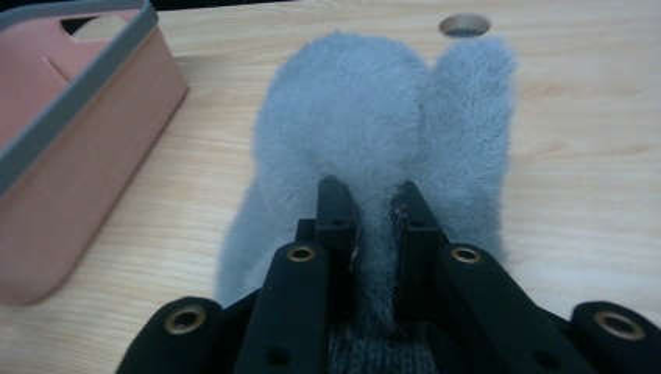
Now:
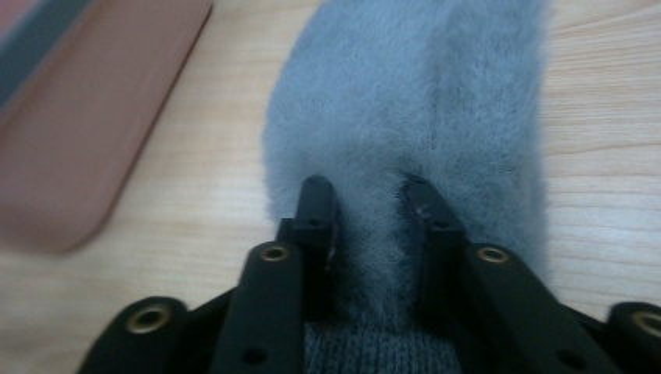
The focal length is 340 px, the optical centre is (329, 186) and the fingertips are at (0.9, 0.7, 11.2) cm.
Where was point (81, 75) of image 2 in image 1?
[65, 162]
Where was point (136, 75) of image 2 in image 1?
[109, 158]
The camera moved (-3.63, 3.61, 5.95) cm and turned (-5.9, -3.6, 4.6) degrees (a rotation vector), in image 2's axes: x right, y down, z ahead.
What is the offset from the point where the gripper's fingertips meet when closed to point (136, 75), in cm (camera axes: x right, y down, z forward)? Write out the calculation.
Same point in image 1: (109, 158)
Lens distortion: small
Without the rotation = (109, 158) rotated by (5.9, 3.6, -4.6) degrees = (133, 141)
Parallax in y = 141 - 75 = 66 px
Pixels from centre = 141 - 186 = -45 px
Depth = (focal length · move down - pixels from centre · move ahead) / parallax = (340 · 3.61 - (-45) · 5.95) / 66 = (1227.4 - (-267.75)) / 66 = 1495.15 / 66 = 22.7 cm
Right of the camera = (x - centre x) · depth / focal length = (136 - 329) · 22.7 / 340 = -12.9 cm
Down from the camera = (y - centre y) · depth / focal length = (75 - 186) · 22.7 / 340 = -7.4 cm
Offset = (right, down, depth) - fingertips = (-12.9, -7.4, 22.7) - (0.9, 0.7, 11.2) = (-13.8, -8.1, 11.5) cm
Would the fingertips close on that exact spot? no
